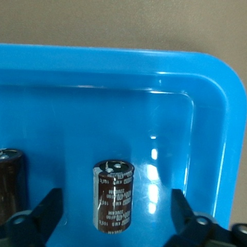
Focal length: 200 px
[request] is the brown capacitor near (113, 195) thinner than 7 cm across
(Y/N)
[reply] Y
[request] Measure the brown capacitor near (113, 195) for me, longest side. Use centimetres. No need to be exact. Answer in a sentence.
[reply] Based on the photo, the length of the brown capacitor near (113, 195) is estimated at 5 cm.
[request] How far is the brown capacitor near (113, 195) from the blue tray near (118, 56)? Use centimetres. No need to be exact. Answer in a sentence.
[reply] The distance of the brown capacitor near (113, 195) from the blue tray near (118, 56) is about 9 cm.
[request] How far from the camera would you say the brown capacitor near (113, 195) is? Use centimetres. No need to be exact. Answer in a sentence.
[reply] The distance from the camera to the brown capacitor near (113, 195) is 13 cm.
